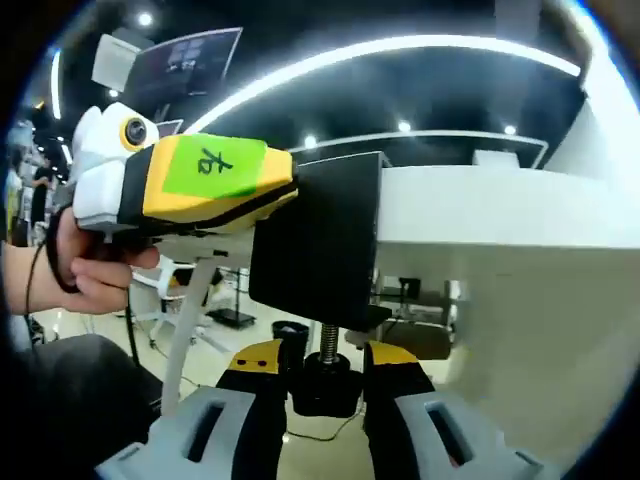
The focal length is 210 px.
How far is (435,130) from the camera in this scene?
2501 millimetres

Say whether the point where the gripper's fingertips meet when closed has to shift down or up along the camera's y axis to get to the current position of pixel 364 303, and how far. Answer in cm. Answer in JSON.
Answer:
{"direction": "up", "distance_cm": 3.8}

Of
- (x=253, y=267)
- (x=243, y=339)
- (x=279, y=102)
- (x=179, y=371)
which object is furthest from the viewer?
(x=279, y=102)

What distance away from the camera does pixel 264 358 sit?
0.261ft

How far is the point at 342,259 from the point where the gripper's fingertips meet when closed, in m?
0.084

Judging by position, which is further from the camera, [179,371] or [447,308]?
[447,308]

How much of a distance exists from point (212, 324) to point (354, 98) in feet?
9.986

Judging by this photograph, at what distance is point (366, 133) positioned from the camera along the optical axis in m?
2.914

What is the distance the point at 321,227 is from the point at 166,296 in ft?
4.571

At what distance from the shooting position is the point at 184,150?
4.9 centimetres

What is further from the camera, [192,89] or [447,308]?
[447,308]

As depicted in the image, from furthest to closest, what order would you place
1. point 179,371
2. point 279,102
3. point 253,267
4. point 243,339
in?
point 279,102 > point 243,339 > point 179,371 > point 253,267

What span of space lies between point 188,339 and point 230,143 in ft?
2.314

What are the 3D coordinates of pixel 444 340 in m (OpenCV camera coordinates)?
(0.517, 0.452, 0.774)

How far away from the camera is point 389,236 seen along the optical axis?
59 mm

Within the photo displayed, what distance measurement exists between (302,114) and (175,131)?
8.484ft

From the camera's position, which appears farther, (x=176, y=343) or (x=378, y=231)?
(x=176, y=343)

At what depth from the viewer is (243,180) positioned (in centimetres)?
5.5

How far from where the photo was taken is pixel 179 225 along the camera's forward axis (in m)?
0.069

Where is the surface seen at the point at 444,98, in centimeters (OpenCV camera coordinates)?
(143.9, -177.7, 191.5)

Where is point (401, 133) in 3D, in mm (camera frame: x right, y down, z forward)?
(1049, -1559, 2684)

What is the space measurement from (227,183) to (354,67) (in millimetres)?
2613

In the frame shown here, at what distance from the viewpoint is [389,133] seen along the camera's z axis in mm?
2797

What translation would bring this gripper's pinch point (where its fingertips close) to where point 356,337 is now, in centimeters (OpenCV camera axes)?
(10.7, 37.4, 73.2)

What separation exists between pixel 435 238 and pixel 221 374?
1324 millimetres

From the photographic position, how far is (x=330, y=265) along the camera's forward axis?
0.062m

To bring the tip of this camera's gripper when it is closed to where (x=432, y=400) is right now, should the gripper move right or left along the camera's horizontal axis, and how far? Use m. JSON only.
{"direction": "right", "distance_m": 0.023}
